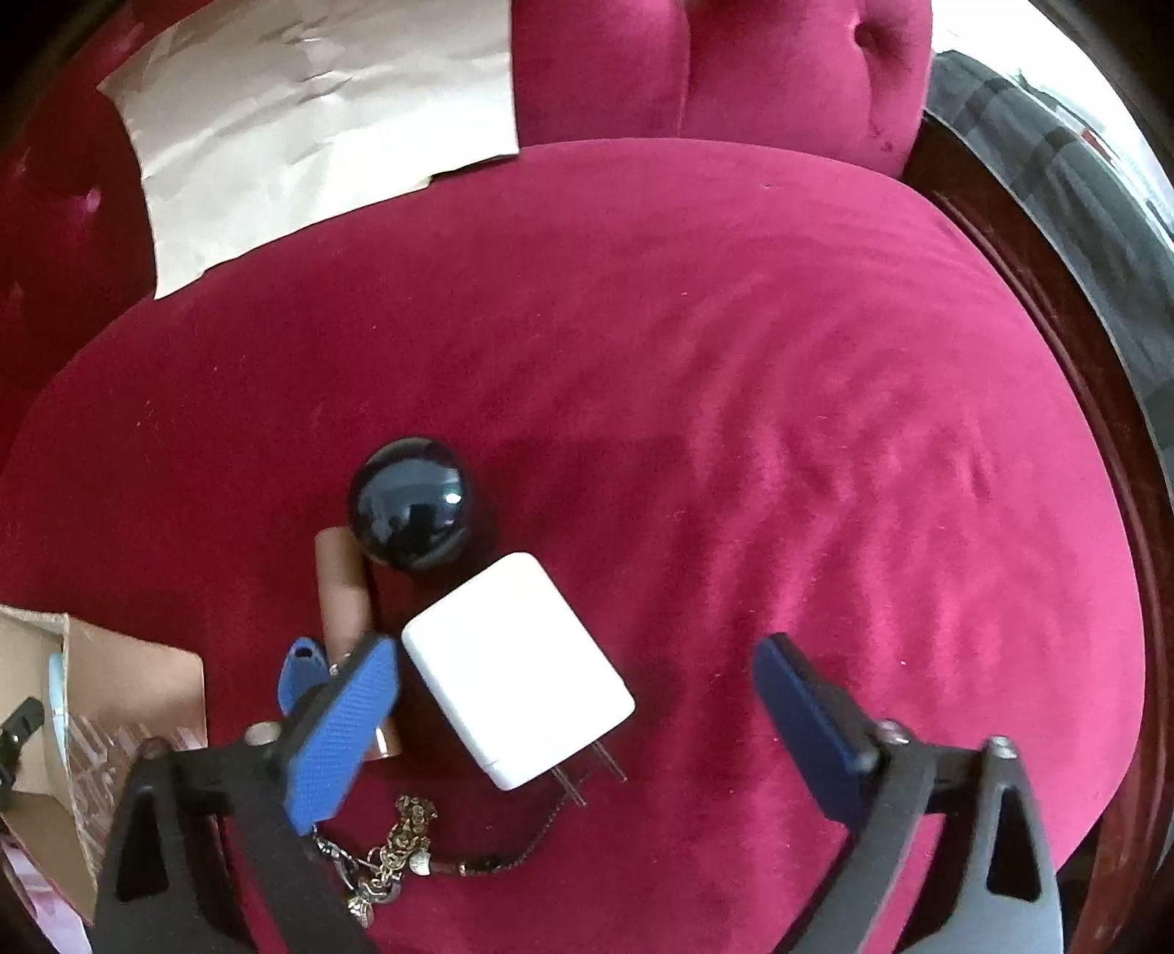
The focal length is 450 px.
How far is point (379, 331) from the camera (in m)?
0.177
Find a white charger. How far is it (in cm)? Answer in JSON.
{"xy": [519, 677], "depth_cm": 10.4}
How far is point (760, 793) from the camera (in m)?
0.113
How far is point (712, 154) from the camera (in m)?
0.242
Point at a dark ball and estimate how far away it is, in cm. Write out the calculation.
Pixel: (409, 501)
Edges: (410, 437), (410, 571)
Apparent span = 571 - 437 = 134 px
True span ≈ 3.5 cm
Depth = focal length * true span / apparent span = 450 * 3.5 / 134 = 11.8 cm
